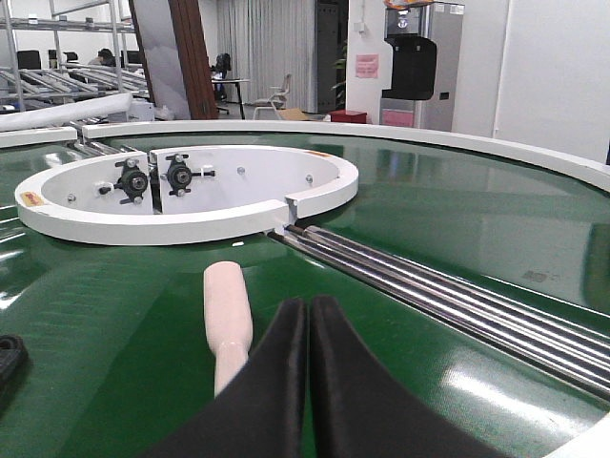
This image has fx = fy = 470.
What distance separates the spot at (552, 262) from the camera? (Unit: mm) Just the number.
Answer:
622
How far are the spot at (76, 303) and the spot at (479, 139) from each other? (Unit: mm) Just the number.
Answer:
1205
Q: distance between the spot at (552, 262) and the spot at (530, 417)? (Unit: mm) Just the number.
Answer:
324
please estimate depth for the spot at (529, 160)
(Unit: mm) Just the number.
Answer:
1217
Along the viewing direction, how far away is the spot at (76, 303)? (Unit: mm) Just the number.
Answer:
515
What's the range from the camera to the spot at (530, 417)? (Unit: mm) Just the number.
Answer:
353
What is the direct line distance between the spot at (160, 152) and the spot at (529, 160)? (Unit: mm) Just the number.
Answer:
933
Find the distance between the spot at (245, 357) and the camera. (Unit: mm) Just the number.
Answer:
321
